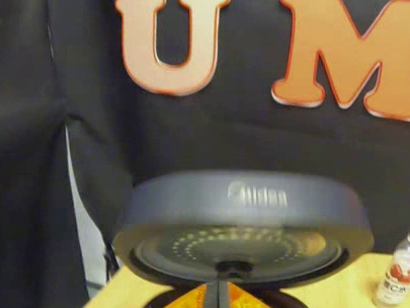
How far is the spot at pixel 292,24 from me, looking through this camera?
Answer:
About 65.8 cm
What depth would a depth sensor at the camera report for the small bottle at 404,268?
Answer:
About 47.3 cm
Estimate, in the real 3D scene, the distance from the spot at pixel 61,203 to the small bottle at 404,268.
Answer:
About 103.1 cm
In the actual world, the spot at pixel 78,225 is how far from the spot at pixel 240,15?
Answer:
About 101.6 cm
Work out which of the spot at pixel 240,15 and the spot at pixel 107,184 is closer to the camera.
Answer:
The spot at pixel 240,15
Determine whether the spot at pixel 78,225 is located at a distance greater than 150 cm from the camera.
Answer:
No
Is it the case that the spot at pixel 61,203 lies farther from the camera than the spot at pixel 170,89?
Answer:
Yes
